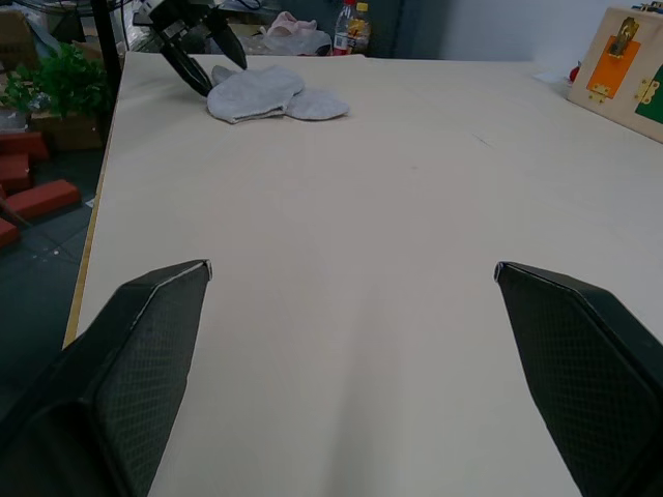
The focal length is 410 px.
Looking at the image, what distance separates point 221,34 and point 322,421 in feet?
1.489

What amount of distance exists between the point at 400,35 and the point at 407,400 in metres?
1.048

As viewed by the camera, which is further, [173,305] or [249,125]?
[249,125]

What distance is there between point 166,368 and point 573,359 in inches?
2.87

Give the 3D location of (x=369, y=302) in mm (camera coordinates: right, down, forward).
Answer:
(21, 33, 234)

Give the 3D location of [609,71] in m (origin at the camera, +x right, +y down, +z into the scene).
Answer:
(0.398, -0.249, 0.576)

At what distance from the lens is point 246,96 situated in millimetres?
483

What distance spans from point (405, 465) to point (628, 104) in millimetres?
621

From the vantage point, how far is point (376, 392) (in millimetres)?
189

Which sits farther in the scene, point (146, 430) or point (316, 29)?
point (316, 29)

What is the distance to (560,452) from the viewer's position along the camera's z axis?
75 mm

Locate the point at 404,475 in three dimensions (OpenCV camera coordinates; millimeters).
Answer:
(28, 92, 160)

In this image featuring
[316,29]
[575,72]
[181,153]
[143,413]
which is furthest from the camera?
[316,29]

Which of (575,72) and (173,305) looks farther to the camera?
(575,72)

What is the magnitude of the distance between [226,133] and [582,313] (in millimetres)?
391

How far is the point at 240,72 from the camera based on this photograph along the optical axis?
0.514 m

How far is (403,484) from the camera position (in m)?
0.157

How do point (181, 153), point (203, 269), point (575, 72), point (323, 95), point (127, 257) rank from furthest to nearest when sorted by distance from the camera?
point (575, 72) → point (323, 95) → point (181, 153) → point (127, 257) → point (203, 269)

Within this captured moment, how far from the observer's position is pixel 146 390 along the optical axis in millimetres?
65

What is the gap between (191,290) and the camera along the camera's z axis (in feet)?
0.294

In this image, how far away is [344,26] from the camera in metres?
1.085

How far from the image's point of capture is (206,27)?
1.492 ft
